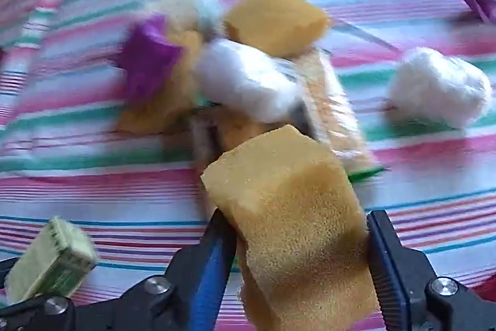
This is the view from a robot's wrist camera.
From where the picture was taken, the small purple wrapper is about 0.241 m away.
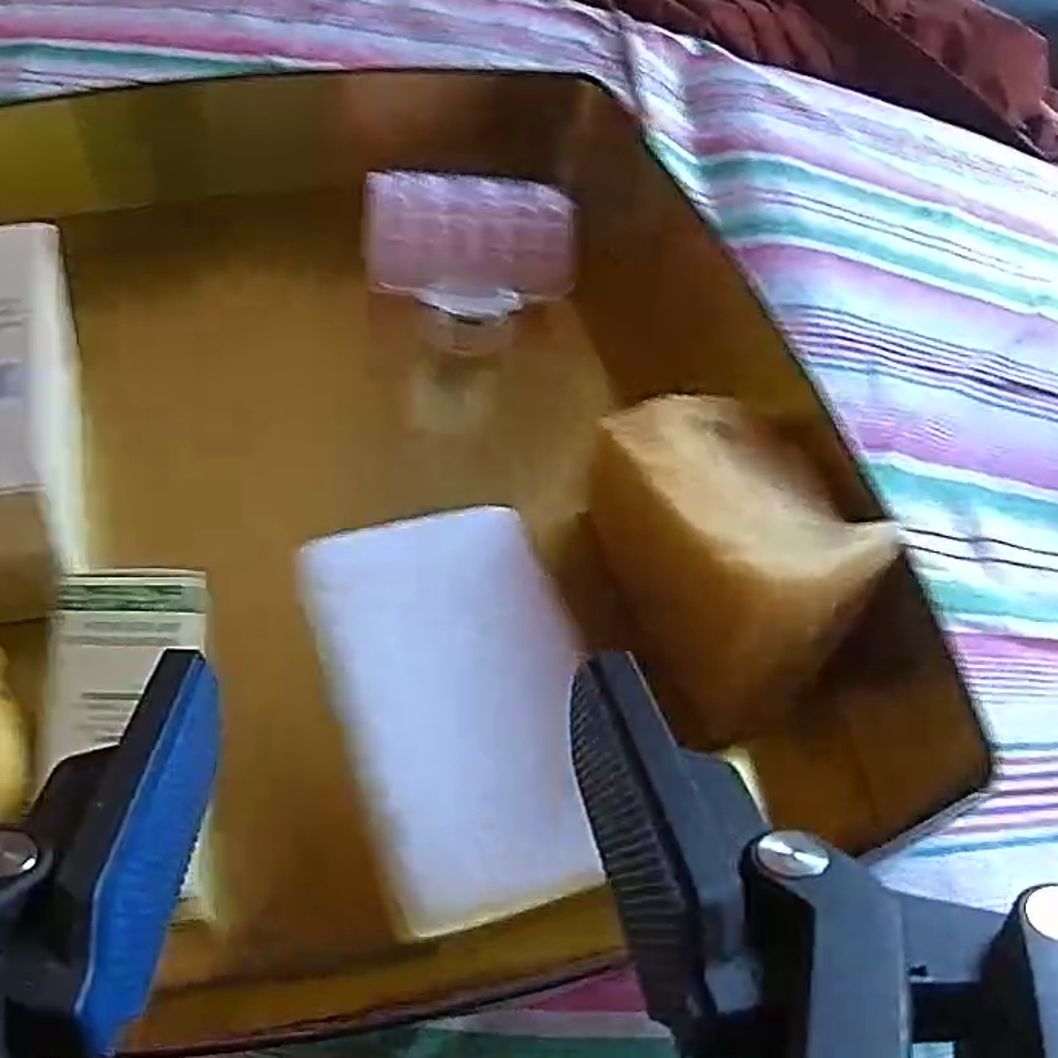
From where the picture was taken, the gold tray is about 0.324 m away.
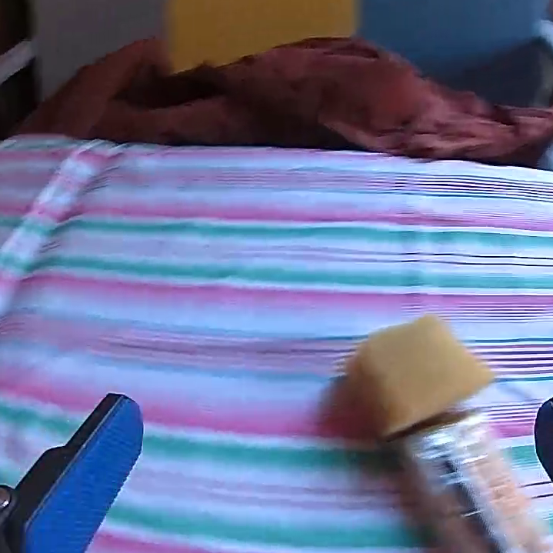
From where the picture was taken, the loose yellow sponge is about 0.251 m away.
